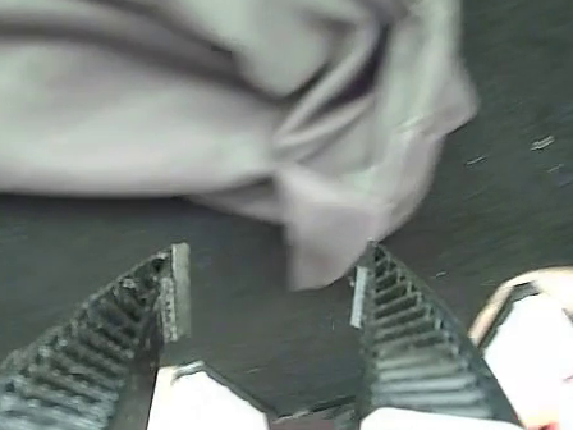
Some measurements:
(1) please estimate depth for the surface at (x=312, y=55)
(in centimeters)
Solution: 21.7 centimetres.
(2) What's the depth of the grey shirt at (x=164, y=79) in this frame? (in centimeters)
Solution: 22.0 centimetres.
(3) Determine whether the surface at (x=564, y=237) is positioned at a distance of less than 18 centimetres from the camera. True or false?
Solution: False.
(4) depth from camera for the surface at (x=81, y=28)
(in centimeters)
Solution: 20.5 centimetres.
